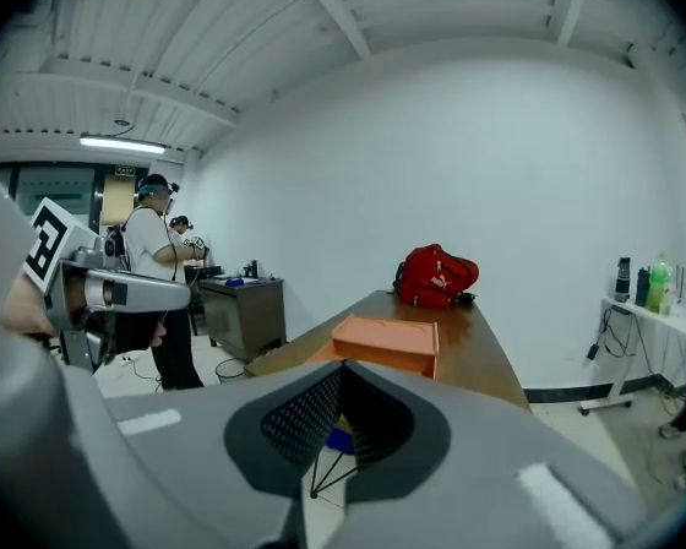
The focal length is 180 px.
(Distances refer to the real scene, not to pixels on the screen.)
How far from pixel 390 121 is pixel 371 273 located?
3.531 ft

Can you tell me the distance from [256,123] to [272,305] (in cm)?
207.1

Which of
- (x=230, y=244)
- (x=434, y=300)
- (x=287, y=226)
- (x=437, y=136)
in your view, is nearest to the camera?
(x=434, y=300)

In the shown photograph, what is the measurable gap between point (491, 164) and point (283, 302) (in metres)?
1.880

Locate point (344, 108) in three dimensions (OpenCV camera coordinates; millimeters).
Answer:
(12, -1321, 1182)

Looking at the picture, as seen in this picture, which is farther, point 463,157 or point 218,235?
point 218,235

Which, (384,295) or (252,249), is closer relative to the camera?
(384,295)

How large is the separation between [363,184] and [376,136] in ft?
1.196

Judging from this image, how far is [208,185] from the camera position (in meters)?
2.274

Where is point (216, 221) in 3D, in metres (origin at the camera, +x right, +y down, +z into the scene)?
(-1.719, -0.722, 2.183)

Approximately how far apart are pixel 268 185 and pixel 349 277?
1216 mm

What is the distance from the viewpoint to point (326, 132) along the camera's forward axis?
1.282 meters

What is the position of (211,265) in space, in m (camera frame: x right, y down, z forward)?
(-1.886, -0.131, 2.336)

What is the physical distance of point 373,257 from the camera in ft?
4.032

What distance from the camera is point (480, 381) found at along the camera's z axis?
298mm

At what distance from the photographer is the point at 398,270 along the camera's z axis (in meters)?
1.009

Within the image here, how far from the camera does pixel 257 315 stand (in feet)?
4.690

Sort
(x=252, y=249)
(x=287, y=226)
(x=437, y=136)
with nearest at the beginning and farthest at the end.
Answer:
(x=437, y=136) < (x=287, y=226) < (x=252, y=249)

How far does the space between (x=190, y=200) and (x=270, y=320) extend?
2785 mm

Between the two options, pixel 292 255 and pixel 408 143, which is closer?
pixel 408 143

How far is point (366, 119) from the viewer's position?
1.117 meters

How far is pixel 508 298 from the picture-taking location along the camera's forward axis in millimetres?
844

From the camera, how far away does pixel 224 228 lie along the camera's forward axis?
81.70 inches
